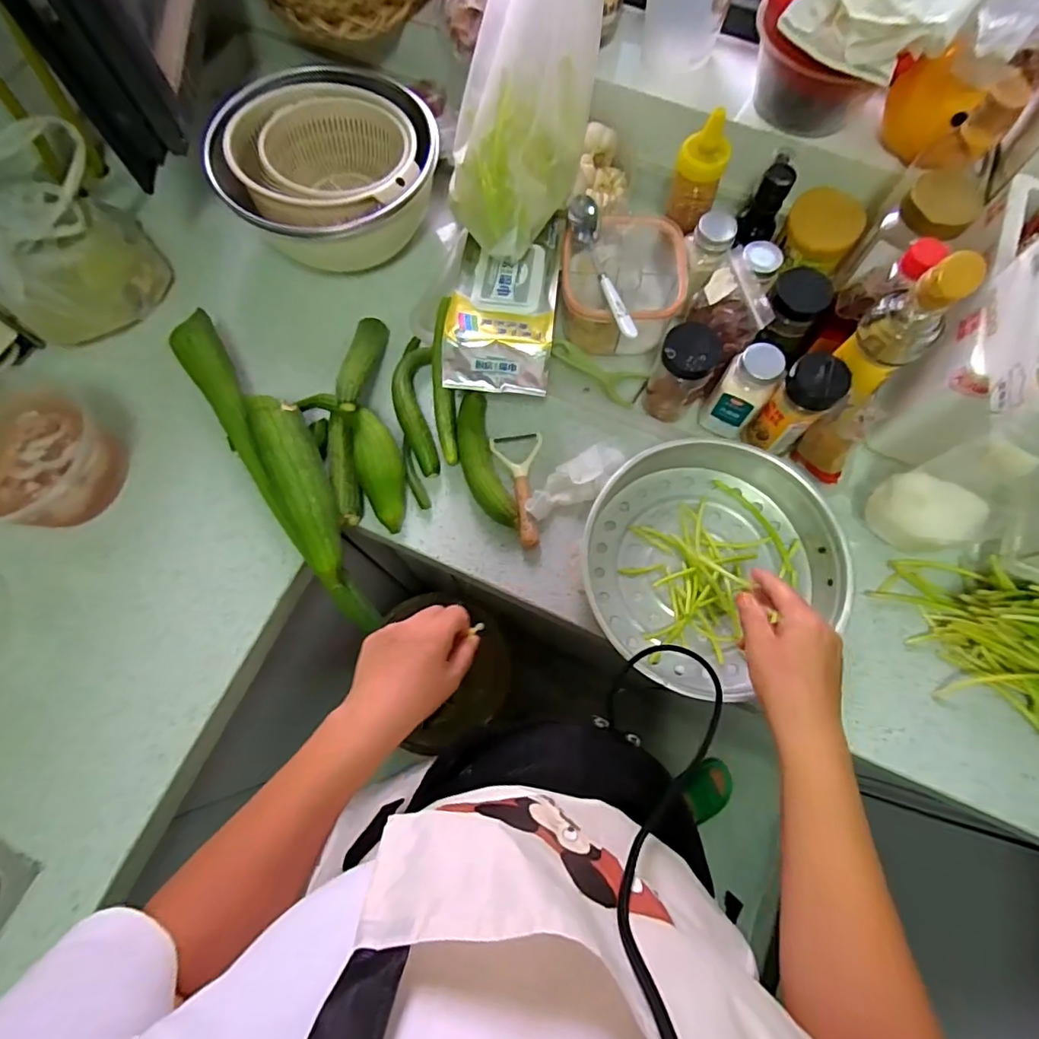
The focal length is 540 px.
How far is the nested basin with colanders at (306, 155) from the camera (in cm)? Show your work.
Edge pixels: (201, 165), (438, 165)
Actual span ~ 28.3 cm
Span in pixels = 438 - 201 = 237 px
Depth = focal length * actual span / span in pixels = 540 * 28.3 / 237 = 64.5 cm
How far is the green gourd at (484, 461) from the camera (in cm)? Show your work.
Edge pixels: (466, 392), (504, 526)
Actual span ~ 15.7 cm
Span in pixels = sqrt((504 - 466)**2 + (526 - 392)**2) = 139 px
Depth = focal length * actual span / span in pixels = 540 * 15.7 / 139 = 61.0 cm
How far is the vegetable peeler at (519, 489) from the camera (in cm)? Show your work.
Edge pixels: (489, 440), (532, 549)
Actual span ~ 13.0 cm
Span in pixels = sqrt((532 - 489)**2 + (549 - 440)**2) = 117 px
Depth = focal length * actual span / span in pixels = 540 * 13.0 / 117 = 60.0 cm
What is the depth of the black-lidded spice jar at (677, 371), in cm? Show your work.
Edge pixels: (704, 323), (659, 420)
Actual span ~ 11.6 cm
Span in pixels = sqrt((704 - 659)**2 + (420 - 323)**2) = 107 px
Depth = focal length * actual span / span in pixels = 540 * 11.6 / 107 = 58.5 cm
